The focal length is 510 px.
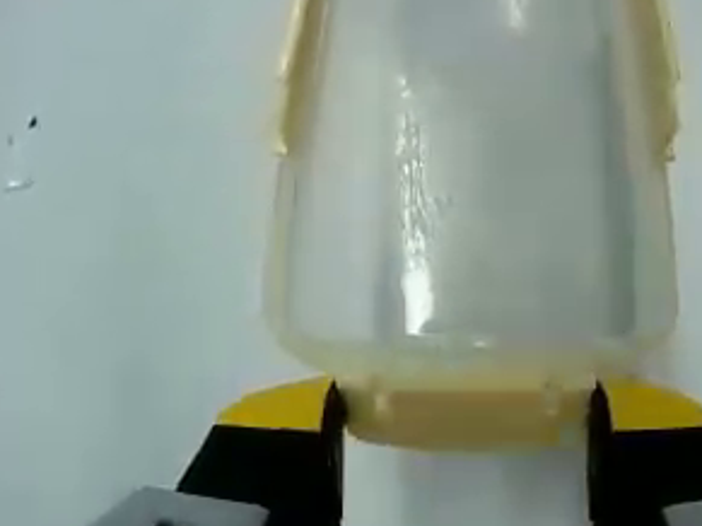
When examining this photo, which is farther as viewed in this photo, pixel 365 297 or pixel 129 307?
pixel 129 307

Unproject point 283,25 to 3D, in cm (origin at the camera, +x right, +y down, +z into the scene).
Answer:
(-4.6, -13.8, 28.3)

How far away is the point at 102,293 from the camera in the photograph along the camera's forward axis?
0.303 m

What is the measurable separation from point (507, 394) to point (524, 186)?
0.317 feet

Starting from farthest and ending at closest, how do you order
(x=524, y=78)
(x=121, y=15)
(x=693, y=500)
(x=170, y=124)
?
1. (x=121, y=15)
2. (x=170, y=124)
3. (x=524, y=78)
4. (x=693, y=500)

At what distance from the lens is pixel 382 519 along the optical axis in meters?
0.216

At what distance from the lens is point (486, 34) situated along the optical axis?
18.0 centimetres

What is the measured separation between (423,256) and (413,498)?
111 millimetres

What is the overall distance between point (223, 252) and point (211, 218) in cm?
2.1

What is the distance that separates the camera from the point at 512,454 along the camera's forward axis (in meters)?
0.199

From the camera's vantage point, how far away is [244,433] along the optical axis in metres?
0.097

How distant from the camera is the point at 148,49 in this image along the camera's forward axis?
33.0 centimetres

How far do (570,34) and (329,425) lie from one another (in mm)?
166

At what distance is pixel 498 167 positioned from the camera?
0.600ft

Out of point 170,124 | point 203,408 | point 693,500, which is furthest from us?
point 170,124

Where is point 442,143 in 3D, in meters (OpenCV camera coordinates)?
(0.034, -0.045, 0.188)

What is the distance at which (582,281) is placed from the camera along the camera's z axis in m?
0.174

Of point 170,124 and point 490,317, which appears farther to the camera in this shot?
point 170,124

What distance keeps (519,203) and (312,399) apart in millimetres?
113

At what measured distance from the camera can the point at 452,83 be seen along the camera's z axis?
186 mm

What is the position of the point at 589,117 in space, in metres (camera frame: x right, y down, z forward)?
(0.089, -0.054, 0.172)

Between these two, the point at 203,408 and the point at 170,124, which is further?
the point at 170,124

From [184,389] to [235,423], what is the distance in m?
0.184
